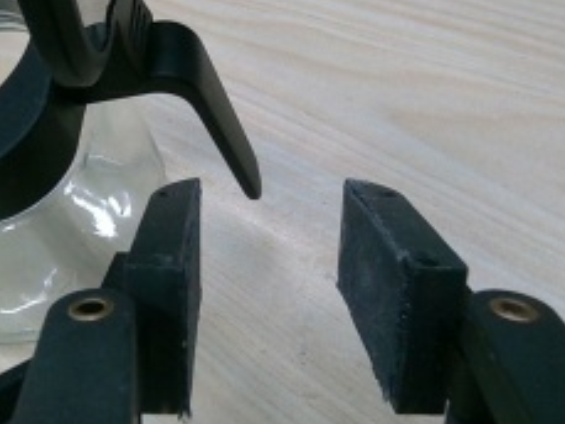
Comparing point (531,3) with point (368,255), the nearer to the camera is point (368,255).
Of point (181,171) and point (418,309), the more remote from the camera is point (181,171).
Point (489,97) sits nineteen centimetres from the camera.
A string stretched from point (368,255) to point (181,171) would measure eleven centimetres.
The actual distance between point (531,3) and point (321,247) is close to thirteen centimetres.
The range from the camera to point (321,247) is seventeen centimetres.
